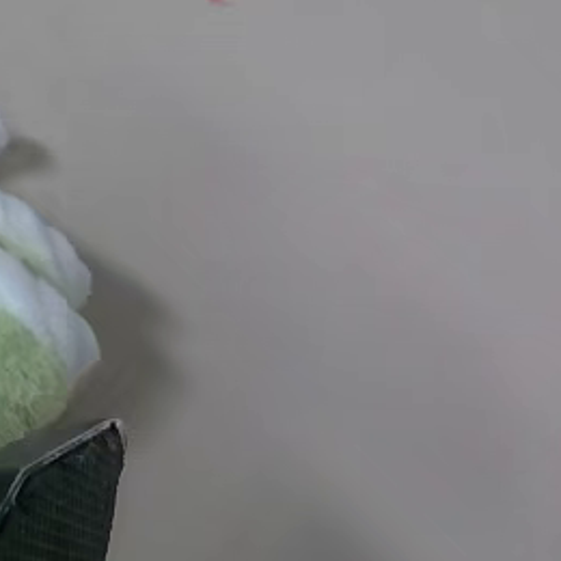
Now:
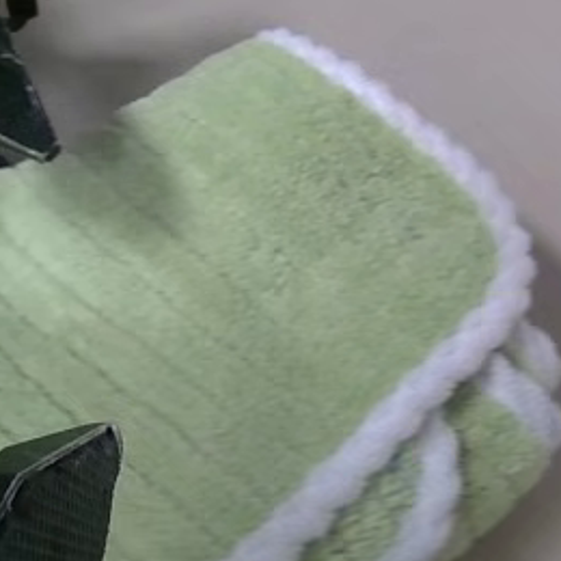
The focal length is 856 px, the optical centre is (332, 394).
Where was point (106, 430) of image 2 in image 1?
on the gripper
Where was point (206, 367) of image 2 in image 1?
out of view
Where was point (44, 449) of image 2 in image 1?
on the gripper
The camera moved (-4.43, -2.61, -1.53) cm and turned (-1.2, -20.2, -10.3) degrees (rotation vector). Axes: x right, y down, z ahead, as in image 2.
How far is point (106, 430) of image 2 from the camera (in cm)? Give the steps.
Match in image 1: it moves with the camera, so can't triangulate
Depth ≈ 10.0 cm
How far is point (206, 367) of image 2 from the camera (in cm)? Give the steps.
Match in image 1: out of view, so can't triangulate
Depth ≈ 19.1 cm
